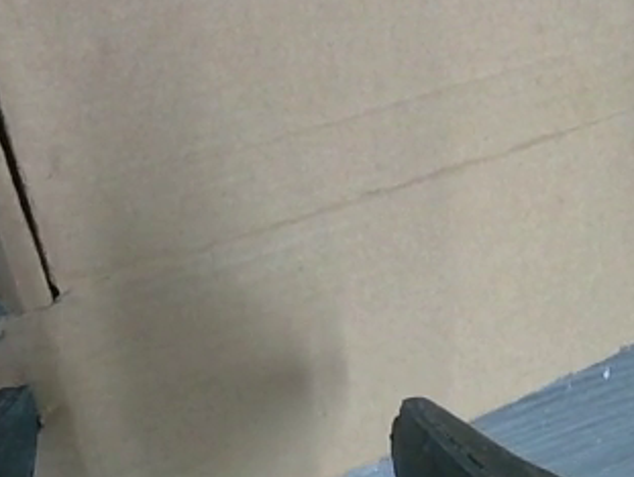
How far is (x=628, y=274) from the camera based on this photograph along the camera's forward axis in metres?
0.208

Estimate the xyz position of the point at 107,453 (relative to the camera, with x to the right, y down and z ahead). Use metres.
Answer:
(-0.039, 0.040, 0.142)

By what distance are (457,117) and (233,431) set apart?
0.266ft

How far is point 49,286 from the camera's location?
0.456 feet

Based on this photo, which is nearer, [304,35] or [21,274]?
[21,274]

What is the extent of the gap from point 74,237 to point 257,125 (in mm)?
41

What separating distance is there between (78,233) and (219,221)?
0.027 meters

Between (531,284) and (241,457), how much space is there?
0.079 meters

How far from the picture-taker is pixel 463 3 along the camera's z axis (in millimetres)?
175

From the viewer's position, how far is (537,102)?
0.613 ft

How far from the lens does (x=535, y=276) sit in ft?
0.625

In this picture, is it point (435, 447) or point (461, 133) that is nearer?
point (435, 447)

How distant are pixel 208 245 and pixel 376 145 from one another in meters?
0.041

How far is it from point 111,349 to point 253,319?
0.095 ft

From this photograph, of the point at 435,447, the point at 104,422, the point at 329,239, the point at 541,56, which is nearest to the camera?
the point at 435,447

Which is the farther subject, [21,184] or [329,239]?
[329,239]

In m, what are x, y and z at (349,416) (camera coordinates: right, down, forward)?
(0.007, 0.038, 0.168)

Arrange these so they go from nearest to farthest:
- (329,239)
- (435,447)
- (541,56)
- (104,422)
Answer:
(435,447) < (104,422) < (329,239) < (541,56)

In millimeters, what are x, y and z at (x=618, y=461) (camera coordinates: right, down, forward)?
(115, 86, 314)

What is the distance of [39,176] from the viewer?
0.136m

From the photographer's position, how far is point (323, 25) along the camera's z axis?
160 mm

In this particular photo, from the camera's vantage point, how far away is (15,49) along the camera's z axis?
13.3cm

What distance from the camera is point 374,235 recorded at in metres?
0.168
